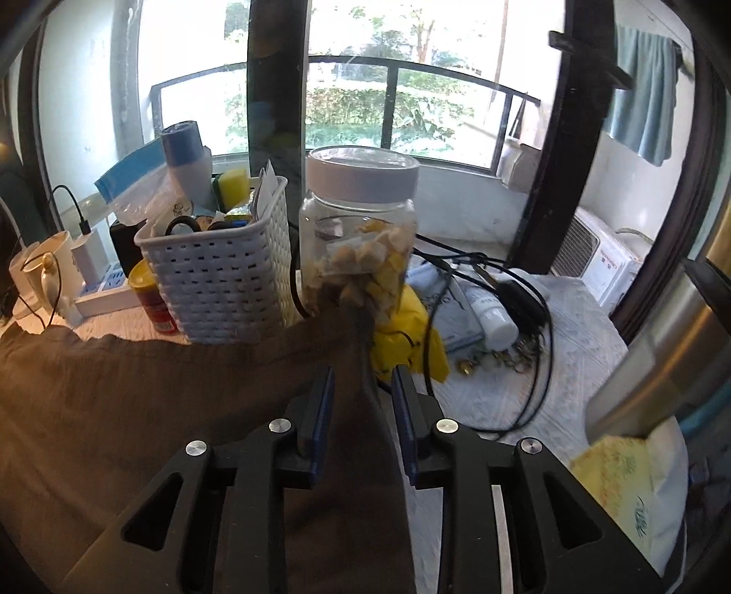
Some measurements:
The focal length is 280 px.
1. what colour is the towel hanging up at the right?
it's a light blue.
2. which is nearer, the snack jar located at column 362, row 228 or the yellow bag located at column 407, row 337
The snack jar
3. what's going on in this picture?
a black gripper is held over a cluttered surface by a window, with a brown cloth, a basket of odds and ends, a clear jar and some tangled cables.
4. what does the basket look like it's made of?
woven-look plastic
